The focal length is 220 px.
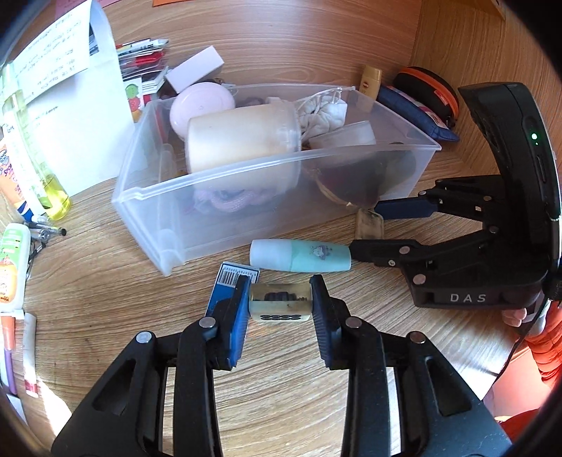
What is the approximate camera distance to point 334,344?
70mm

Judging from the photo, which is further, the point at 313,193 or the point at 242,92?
the point at 242,92

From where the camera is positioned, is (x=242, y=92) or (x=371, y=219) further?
(x=242, y=92)

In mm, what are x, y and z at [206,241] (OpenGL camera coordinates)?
(-49, -9, -135)

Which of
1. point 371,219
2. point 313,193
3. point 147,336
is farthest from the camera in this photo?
point 371,219

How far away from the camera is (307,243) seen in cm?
15.0

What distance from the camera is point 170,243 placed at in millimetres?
121

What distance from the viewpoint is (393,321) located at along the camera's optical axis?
12.8 centimetres

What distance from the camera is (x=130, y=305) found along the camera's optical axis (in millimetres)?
120

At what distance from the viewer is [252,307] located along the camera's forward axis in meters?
0.108

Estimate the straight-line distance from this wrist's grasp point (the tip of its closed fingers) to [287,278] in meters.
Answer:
0.016

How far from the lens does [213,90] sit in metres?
0.160

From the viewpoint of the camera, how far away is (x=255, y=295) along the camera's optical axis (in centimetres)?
11.4

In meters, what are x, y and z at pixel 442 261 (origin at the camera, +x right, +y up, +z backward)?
(0.091, -0.019, -0.096)

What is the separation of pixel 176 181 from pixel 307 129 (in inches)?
5.55

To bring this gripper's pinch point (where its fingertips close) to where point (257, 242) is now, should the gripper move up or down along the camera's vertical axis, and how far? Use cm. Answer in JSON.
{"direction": "up", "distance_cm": 2.5}

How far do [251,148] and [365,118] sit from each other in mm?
198

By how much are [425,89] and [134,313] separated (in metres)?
0.524

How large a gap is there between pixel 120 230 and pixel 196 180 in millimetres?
130

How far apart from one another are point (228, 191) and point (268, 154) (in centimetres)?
3.1

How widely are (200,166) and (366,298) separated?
139 mm

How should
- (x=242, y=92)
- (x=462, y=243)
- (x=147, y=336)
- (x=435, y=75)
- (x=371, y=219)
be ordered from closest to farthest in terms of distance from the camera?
1. (x=147, y=336)
2. (x=462, y=243)
3. (x=371, y=219)
4. (x=242, y=92)
5. (x=435, y=75)

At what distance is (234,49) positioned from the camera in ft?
0.808

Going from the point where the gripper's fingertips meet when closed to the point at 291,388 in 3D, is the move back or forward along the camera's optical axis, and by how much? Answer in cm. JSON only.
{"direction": "back", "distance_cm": 3.1}

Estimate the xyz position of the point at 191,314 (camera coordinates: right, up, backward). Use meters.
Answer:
(-0.059, -0.056, -0.124)

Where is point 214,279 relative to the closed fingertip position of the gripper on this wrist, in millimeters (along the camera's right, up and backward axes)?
(-47, -1, -11)

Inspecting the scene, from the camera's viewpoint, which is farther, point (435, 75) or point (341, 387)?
point (435, 75)
